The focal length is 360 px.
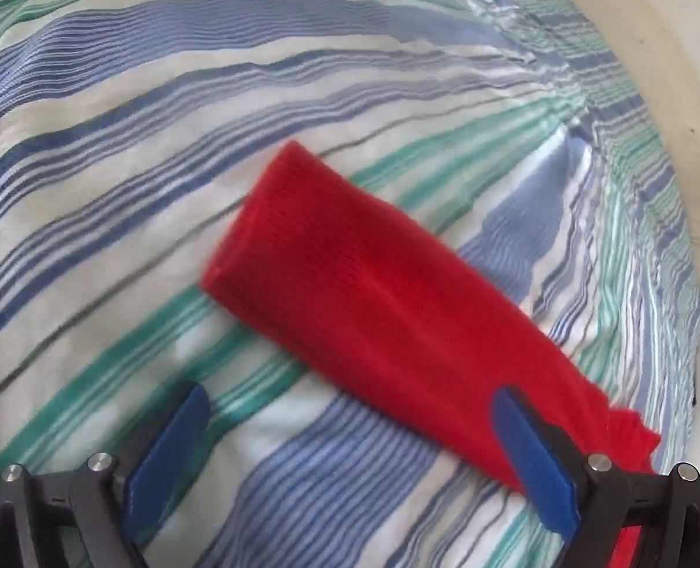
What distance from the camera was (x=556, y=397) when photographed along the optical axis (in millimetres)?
188

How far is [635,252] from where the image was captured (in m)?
0.494

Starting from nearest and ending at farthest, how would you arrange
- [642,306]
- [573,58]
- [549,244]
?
[549,244] < [642,306] < [573,58]

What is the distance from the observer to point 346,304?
122 mm

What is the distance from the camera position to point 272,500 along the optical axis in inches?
3.63

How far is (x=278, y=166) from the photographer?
4.59 inches

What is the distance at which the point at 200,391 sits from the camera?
0.088 m

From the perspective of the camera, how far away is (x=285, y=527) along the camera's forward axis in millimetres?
91

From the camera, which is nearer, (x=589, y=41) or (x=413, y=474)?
(x=413, y=474)

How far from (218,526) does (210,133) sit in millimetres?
130

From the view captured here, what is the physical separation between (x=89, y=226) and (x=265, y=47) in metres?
0.119

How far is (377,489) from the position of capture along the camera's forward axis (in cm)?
11.3

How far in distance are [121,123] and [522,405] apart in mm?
157

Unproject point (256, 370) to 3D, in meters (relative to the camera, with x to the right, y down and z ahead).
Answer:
(-0.028, 0.026, 0.103)

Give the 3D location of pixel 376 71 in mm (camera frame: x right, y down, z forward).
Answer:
(16, -125, 183)

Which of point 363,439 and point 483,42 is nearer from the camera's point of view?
point 363,439

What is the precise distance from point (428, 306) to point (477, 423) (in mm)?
59

